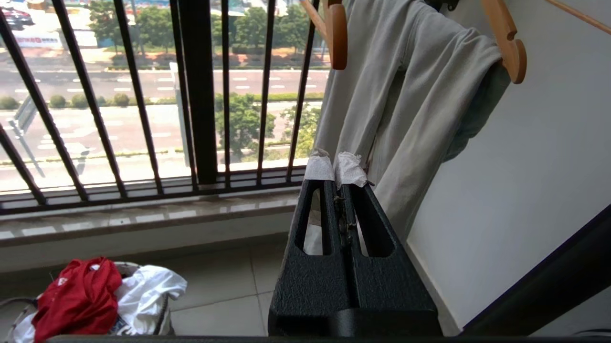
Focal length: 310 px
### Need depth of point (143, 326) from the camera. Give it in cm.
73.0

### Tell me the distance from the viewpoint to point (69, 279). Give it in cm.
73.4

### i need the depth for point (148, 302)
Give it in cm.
75.5

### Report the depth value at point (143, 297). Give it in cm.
76.8

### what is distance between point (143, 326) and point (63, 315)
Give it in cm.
16.7

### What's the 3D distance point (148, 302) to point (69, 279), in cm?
19.0

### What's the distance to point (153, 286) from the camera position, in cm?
78.6

